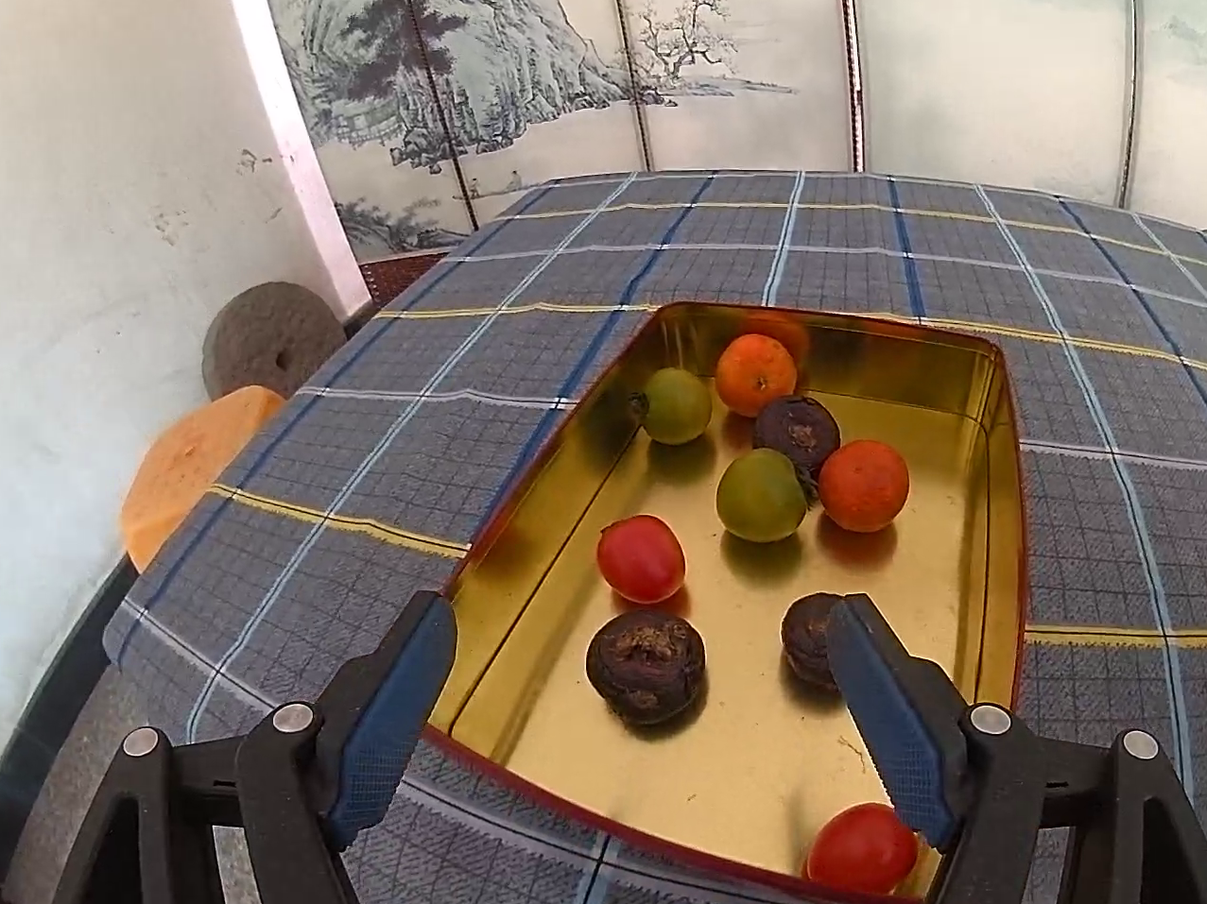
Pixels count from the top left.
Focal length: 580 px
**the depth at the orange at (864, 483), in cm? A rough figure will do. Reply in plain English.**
The estimated depth of the orange at (864, 483) from the camera is 21 cm.

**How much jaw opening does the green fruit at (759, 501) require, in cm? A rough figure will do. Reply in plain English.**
Width-wise, the green fruit at (759, 501) comes in at 3 cm.

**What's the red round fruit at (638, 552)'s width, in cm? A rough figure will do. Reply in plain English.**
Measured across, the red round fruit at (638, 552) comes to 3 cm.

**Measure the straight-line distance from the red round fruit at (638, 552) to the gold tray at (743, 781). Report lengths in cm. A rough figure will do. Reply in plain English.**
A string stretched from the red round fruit at (638, 552) to the gold tray at (743, 781) would measure 9 cm.

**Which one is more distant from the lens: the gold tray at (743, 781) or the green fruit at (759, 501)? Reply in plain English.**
Ranking the gold tray at (743, 781) and the green fruit at (759, 501) by depth, the farther comes out as the green fruit.

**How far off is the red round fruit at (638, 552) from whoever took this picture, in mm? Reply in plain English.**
The red round fruit at (638, 552) sits 207 mm from the camera.

